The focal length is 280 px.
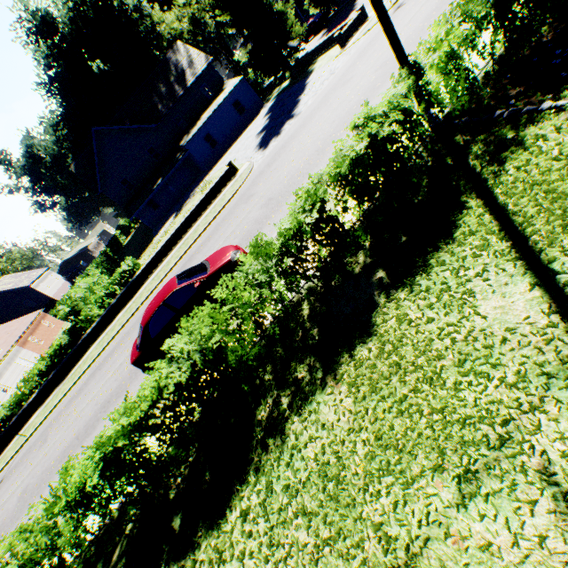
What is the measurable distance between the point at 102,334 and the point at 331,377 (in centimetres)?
1975

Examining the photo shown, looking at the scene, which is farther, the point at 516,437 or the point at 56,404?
the point at 56,404

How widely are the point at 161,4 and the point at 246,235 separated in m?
71.5

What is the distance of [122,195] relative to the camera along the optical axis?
34.7 meters

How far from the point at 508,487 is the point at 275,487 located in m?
3.07

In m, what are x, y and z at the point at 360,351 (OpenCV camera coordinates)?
(1.28, 1.12, 4.75)

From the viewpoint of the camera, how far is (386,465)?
349 cm

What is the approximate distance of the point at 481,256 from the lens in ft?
14.1

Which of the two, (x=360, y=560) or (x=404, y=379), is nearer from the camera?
(x=360, y=560)

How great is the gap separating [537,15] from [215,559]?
1225 cm

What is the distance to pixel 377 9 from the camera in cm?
623

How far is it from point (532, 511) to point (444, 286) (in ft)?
9.06

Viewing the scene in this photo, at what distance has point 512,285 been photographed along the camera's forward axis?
12.4 feet

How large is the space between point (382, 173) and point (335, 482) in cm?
524

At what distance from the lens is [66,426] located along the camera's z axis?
13312 millimetres

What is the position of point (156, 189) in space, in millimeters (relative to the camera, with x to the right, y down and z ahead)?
(-14147, -10499, 31547)

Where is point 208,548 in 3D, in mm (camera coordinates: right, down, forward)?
(-1210, 4223, 4527)

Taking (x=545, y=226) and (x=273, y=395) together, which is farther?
(x=273, y=395)

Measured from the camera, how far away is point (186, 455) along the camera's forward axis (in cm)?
582

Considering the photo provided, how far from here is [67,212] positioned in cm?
7812

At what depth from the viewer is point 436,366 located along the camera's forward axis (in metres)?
3.79

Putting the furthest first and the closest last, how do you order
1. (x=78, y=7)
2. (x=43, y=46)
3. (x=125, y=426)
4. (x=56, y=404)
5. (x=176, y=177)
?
(x=43, y=46), (x=78, y=7), (x=176, y=177), (x=56, y=404), (x=125, y=426)

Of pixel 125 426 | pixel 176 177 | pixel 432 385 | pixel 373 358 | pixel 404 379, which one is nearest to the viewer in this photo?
pixel 432 385
